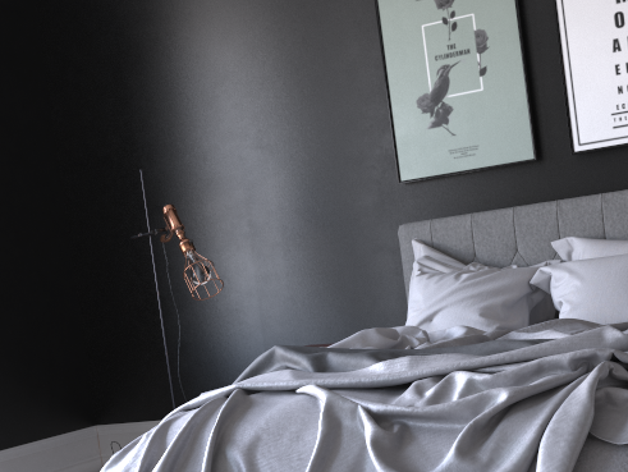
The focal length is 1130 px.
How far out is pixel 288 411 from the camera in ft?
12.0

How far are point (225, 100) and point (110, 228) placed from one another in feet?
3.72

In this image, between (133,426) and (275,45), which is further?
(133,426)

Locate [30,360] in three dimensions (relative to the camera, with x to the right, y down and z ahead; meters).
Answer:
(-1.69, 0.75, 6.85)

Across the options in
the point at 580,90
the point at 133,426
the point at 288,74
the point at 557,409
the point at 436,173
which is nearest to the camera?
the point at 557,409

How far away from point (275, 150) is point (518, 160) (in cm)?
148

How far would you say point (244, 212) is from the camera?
22.0ft

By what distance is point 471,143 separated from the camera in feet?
19.7

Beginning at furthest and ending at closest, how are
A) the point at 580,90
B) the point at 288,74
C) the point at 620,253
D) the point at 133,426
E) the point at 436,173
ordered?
the point at 133,426 > the point at 288,74 > the point at 436,173 > the point at 580,90 > the point at 620,253

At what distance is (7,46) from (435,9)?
2.69 m

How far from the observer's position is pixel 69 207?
7.32m

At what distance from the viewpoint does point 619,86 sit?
5631mm

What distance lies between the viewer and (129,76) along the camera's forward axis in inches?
279

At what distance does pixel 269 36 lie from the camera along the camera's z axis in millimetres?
6619

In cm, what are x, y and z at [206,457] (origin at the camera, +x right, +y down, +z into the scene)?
(-34, 69, 354)

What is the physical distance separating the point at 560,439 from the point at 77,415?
15.4ft

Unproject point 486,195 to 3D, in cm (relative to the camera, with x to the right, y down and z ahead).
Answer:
(92, -22, 602)

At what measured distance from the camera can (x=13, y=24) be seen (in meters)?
7.19

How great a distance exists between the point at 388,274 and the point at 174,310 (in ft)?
4.76

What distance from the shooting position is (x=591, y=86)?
18.7ft

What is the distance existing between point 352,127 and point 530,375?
3270 millimetres

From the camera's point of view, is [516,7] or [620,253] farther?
[516,7]

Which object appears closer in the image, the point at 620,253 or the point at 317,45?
the point at 620,253
